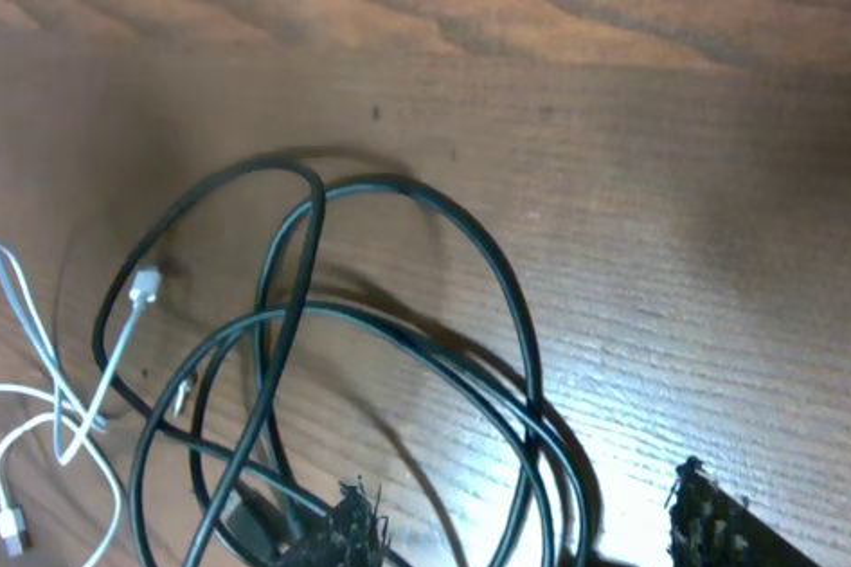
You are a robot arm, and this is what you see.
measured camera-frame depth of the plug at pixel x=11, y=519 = 13 in
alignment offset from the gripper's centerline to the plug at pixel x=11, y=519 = 11 in left / 7 in down
